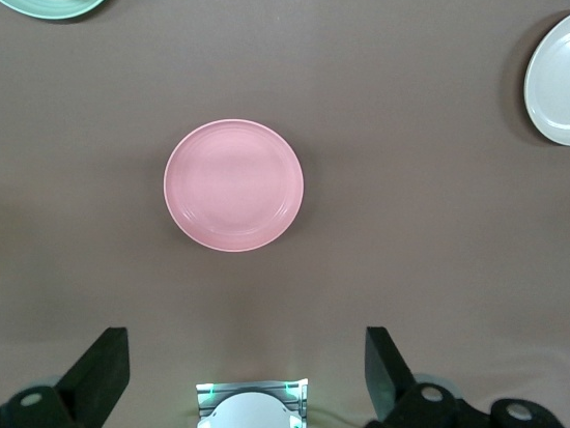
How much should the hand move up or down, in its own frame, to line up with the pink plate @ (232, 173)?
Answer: up by 1.6 inches
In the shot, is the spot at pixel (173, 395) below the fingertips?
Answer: yes
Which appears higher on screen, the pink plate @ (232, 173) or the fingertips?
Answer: the pink plate @ (232, 173)
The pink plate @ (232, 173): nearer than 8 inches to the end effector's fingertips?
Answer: no
